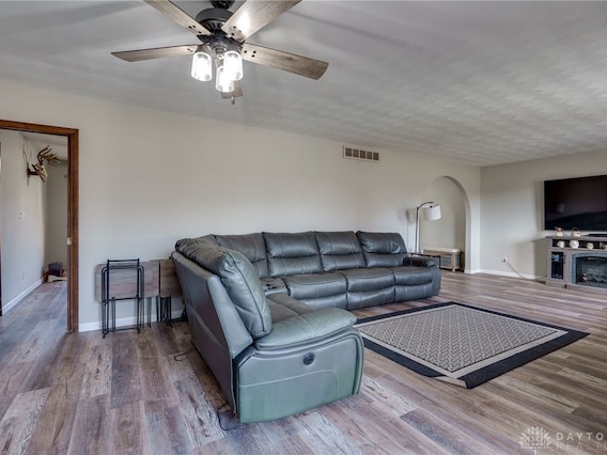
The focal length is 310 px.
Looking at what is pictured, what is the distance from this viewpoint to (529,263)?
6462mm

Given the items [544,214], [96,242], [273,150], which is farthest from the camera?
[544,214]

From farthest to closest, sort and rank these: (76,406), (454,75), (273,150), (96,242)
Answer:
(273,150) > (96,242) > (454,75) > (76,406)

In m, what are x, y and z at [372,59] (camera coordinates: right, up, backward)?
(0.55, 1.36, -2.52)

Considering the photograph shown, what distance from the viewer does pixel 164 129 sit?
3.68 meters

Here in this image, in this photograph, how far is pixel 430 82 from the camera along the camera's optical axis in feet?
9.70

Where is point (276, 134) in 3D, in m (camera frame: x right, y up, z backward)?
(-0.40, 1.37, -4.55)

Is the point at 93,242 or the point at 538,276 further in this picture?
the point at 538,276

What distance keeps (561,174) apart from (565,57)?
4608 millimetres

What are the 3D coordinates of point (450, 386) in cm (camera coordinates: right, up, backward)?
(103, -112, -221)

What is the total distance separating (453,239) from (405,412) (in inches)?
269

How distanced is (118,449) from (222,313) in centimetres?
84

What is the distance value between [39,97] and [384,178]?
494 cm

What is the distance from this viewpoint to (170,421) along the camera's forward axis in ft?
5.83

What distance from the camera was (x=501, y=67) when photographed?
2.68 m

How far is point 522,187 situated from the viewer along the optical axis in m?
6.60

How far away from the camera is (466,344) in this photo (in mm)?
2938

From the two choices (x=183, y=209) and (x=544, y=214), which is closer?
(x=183, y=209)

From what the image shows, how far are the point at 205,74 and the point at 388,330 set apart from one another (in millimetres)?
2881

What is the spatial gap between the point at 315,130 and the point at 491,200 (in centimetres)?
482

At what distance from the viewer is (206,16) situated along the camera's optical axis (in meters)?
1.73

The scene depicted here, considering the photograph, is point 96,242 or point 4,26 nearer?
point 4,26

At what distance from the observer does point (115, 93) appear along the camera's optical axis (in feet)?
10.3
